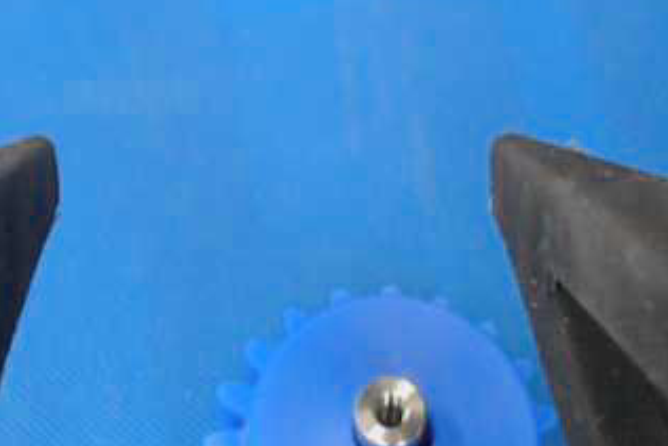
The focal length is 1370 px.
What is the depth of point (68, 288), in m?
0.283
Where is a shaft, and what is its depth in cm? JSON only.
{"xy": [390, 415], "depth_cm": 22.2}
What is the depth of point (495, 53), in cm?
31.6
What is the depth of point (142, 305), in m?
0.282
